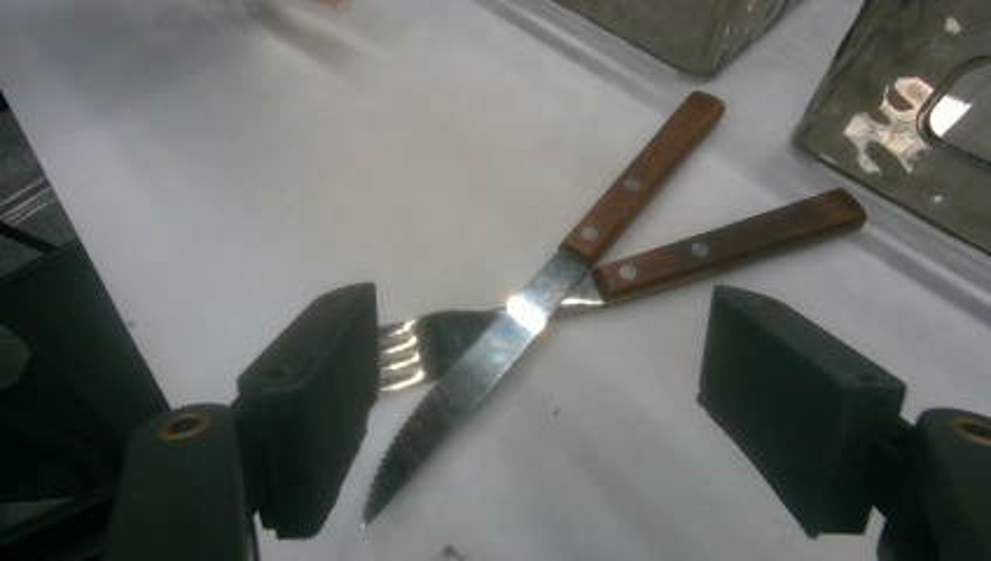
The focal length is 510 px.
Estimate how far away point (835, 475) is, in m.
0.069
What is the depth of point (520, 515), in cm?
15.0
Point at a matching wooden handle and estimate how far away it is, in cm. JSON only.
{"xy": [697, 115], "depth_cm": 20.5}
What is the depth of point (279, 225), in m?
0.209
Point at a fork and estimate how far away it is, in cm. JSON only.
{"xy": [424, 342], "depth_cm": 17.8}
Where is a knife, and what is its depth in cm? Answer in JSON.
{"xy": [473, 377], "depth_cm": 16.5}
